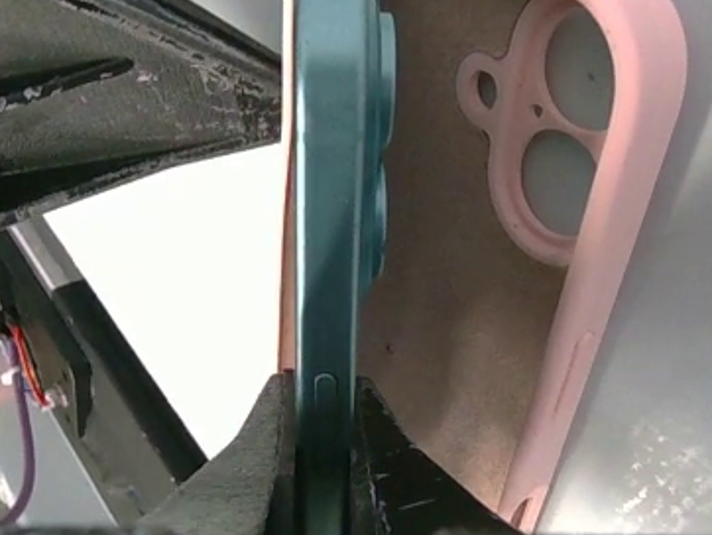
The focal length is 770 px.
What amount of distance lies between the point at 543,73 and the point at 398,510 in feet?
0.23

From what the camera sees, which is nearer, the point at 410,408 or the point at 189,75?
the point at 189,75

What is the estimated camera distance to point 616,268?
113mm

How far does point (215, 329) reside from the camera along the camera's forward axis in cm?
24.5

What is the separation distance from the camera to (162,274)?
26.4 cm

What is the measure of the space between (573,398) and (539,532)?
0.04m

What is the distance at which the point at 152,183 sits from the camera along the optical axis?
0.807 feet

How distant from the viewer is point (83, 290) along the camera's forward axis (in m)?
0.37

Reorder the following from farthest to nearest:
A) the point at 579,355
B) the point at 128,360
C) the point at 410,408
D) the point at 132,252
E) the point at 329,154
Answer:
the point at 128,360
the point at 132,252
the point at 410,408
the point at 579,355
the point at 329,154

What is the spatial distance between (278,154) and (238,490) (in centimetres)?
10.9

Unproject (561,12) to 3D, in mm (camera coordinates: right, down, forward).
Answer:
(29, -36, 111)

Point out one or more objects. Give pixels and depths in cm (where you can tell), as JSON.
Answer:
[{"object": "soft pink phone case", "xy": [581, 215]}, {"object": "thin teal phone", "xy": [335, 156], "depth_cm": 8.8}]

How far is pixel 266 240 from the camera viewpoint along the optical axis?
0.20 metres

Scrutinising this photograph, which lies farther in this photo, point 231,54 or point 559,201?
point 231,54

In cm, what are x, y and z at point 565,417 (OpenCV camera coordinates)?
(3.6, 2.6, 13.2)

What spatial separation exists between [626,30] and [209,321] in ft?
0.59

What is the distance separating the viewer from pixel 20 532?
0.113ft

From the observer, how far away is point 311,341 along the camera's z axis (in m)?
0.10
